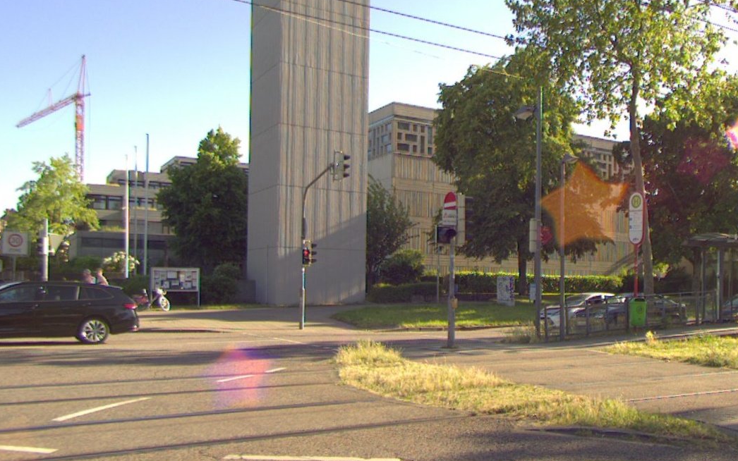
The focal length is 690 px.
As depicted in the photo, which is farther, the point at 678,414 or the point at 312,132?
the point at 312,132

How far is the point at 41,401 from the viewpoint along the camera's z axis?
779cm

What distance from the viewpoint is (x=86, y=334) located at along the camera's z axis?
18.2 metres

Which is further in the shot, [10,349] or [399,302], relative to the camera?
[399,302]

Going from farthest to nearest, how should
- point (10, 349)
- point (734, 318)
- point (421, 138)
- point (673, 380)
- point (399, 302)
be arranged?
1. point (421, 138)
2. point (399, 302)
3. point (734, 318)
4. point (10, 349)
5. point (673, 380)

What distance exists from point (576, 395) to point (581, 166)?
137ft

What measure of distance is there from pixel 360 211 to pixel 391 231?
4.84 m

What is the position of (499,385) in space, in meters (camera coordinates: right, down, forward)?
(1.62, 1.84, 8.40)

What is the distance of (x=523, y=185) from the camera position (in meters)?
46.4

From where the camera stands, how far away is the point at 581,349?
13137 mm

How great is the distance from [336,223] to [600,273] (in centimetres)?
3475

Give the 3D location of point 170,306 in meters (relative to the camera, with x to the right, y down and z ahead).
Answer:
(-8.21, 3.10, 29.93)

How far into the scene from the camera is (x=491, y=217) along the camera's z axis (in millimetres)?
44711

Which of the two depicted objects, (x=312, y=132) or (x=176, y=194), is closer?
(x=312, y=132)

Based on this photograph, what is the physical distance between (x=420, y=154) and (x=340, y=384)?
4834 cm

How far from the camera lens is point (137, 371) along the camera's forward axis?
10.4 meters

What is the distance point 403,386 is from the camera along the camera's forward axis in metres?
8.79

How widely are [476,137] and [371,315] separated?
73.4ft

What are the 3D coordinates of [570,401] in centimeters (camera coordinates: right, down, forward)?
(214, 174, 712)

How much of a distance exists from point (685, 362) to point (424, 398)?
5.78 metres

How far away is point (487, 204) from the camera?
45.6 m

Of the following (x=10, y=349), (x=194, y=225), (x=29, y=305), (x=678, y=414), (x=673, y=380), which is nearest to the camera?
(x=678, y=414)

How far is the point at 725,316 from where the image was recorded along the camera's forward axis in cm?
2017
